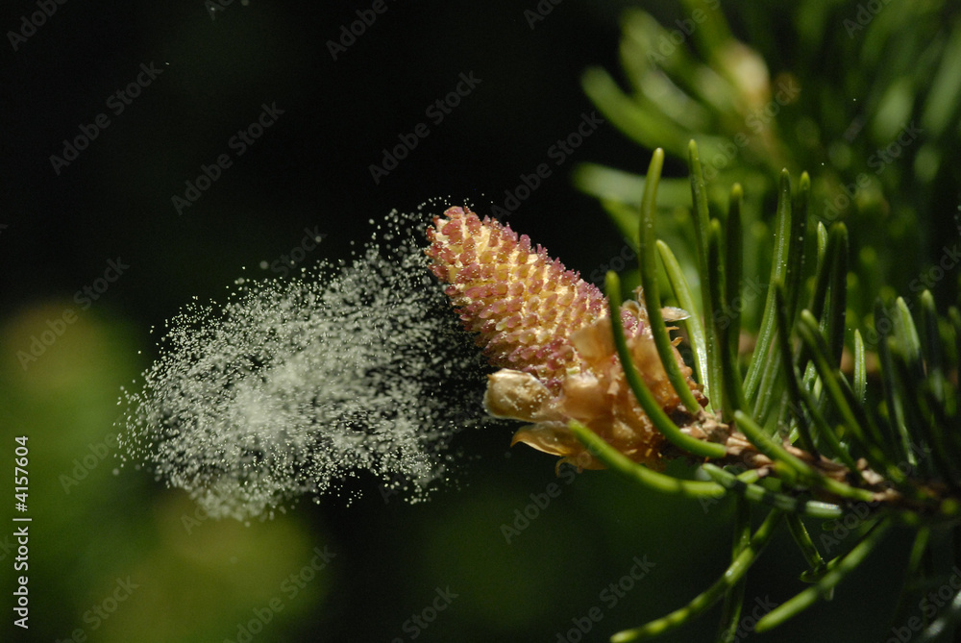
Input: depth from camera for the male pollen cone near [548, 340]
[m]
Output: 0.076 m
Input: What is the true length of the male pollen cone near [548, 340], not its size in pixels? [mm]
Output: 23 mm
